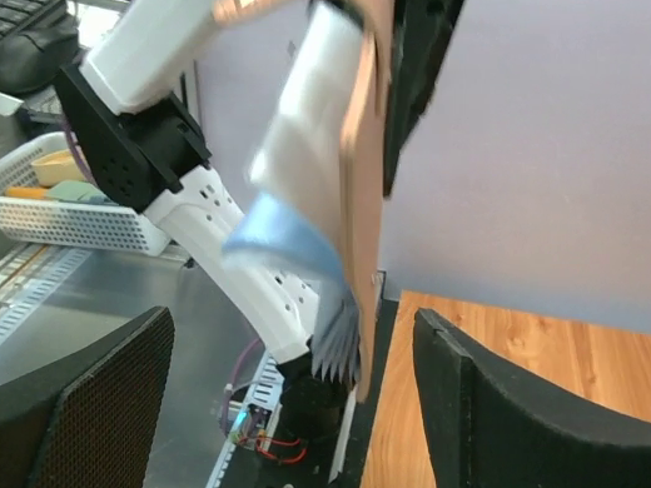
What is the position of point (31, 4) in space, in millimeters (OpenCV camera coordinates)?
(-317, -259, 573)

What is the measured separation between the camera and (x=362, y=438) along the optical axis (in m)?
0.60

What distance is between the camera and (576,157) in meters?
0.69

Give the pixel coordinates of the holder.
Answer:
(362, 192)

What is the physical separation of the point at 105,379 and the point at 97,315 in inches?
27.86

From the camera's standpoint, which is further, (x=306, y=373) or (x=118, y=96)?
(x=306, y=373)

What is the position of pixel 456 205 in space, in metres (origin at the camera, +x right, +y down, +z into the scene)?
(0.183, -0.053, 0.760)

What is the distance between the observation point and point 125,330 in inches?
4.72

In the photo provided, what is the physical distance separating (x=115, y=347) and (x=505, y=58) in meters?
0.64

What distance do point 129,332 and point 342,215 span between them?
0.241 ft

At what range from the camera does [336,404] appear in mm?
527

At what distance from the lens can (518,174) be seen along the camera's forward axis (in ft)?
2.35

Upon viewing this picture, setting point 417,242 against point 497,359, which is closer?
point 497,359

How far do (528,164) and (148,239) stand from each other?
564mm

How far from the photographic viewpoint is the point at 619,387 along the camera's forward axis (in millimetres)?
673

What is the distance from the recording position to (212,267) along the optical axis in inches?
19.22

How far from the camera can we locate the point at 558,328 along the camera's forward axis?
2.493 feet

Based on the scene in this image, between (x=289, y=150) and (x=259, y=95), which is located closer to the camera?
(x=289, y=150)
